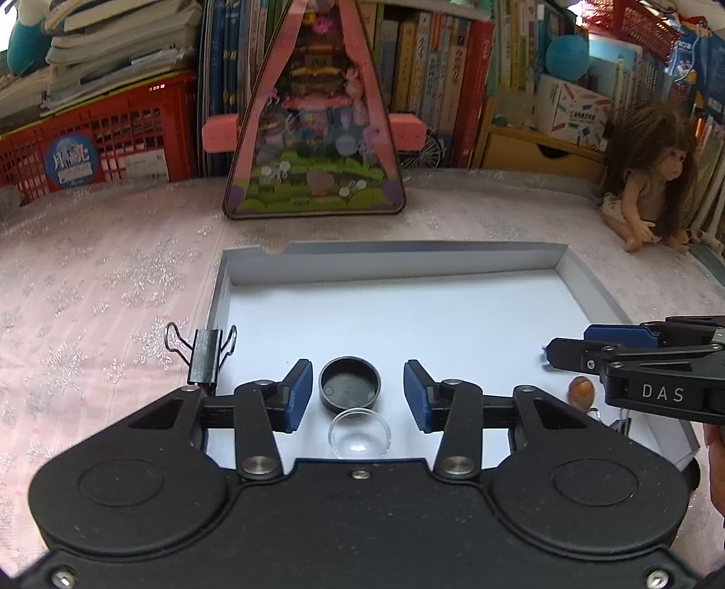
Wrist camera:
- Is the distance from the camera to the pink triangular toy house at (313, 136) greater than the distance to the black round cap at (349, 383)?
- Yes.
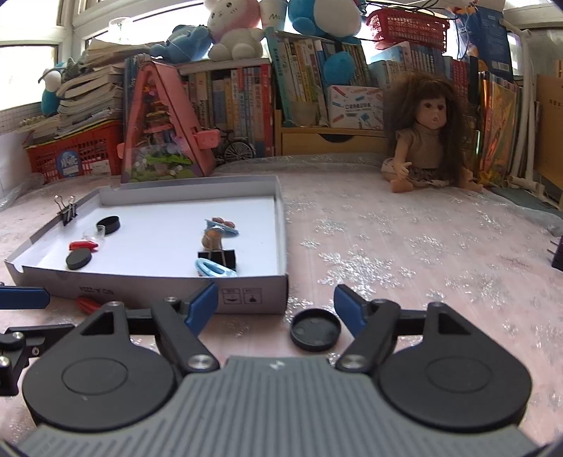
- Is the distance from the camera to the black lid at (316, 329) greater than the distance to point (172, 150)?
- No.
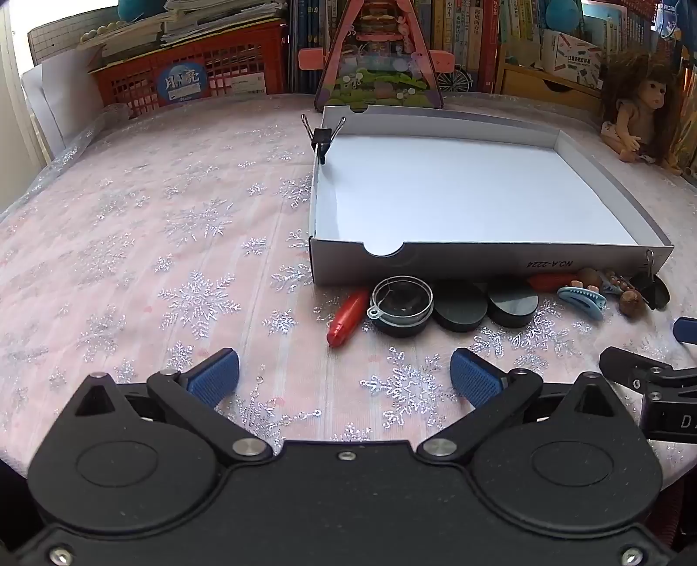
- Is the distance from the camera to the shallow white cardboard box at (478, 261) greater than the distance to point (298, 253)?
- No.
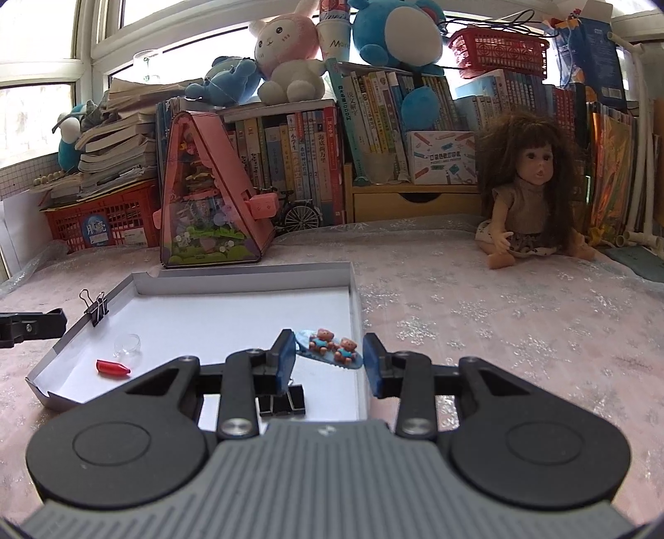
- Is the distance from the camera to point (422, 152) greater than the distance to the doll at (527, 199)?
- Yes.
